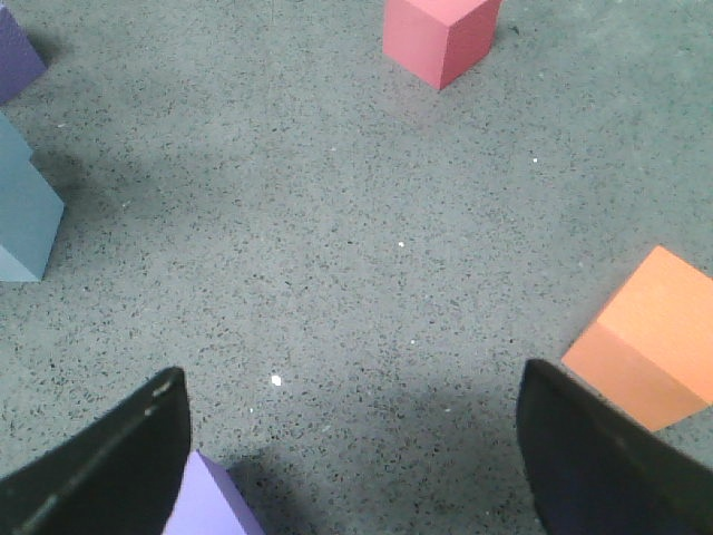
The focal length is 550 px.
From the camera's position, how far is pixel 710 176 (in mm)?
388

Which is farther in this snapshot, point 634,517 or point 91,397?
point 91,397

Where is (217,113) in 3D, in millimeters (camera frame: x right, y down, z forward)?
(-104, -109, 423)

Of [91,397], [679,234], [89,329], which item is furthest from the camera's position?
[679,234]

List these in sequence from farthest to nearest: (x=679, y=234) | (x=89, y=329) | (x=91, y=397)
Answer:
(x=679, y=234) > (x=89, y=329) > (x=91, y=397)

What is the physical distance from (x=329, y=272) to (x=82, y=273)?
6.26 inches

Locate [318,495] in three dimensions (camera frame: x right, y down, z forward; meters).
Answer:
(-0.018, 0.127, 0.290)

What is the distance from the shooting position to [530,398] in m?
0.109

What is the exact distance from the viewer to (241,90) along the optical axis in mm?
435

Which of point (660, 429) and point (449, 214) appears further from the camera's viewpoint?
point (449, 214)

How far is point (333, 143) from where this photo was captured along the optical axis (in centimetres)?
40.8

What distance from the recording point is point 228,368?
1.064 ft

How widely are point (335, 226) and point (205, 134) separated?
12.9cm

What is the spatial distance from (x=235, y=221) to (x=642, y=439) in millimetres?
321

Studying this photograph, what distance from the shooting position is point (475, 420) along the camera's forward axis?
0.308m

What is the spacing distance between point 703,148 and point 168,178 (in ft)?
1.267

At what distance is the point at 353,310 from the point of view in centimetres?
34.1

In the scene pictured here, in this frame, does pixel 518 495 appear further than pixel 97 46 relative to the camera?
No

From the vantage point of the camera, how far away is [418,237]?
1.203 ft

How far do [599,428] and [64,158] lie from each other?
41.4cm

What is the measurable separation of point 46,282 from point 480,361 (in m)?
0.277

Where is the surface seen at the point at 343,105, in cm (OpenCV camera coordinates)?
(-0.7, -11.6, 42.6)

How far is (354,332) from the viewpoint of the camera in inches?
13.16
